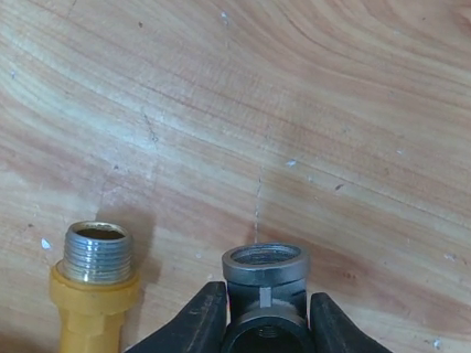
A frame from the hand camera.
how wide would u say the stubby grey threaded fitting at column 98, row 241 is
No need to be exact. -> 20 millimetres, roughly.
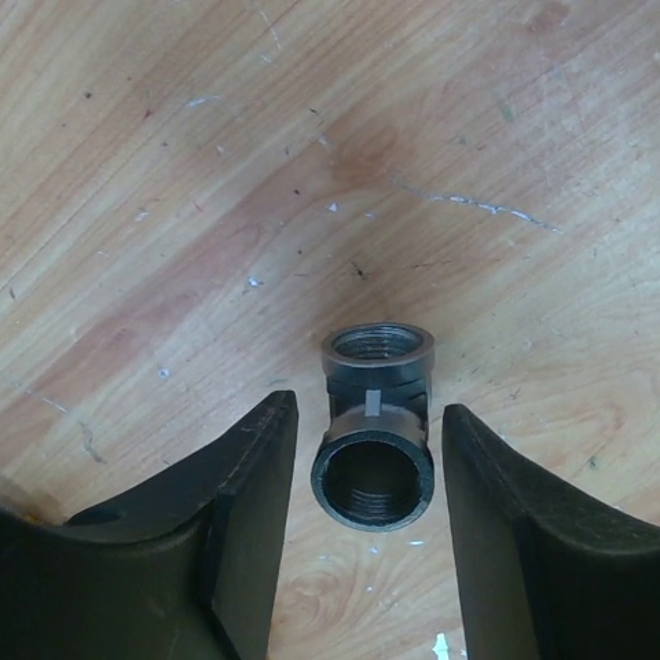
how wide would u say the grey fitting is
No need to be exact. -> 21 millimetres, roughly.
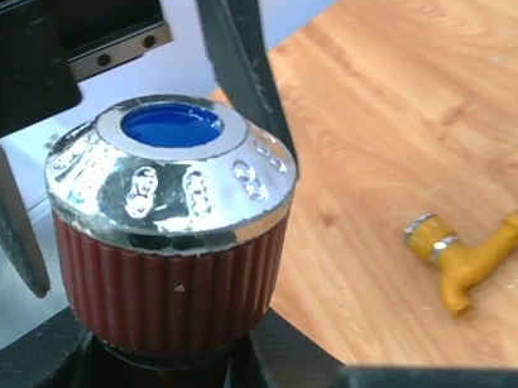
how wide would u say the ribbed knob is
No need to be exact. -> 34 millimetres, roughly.
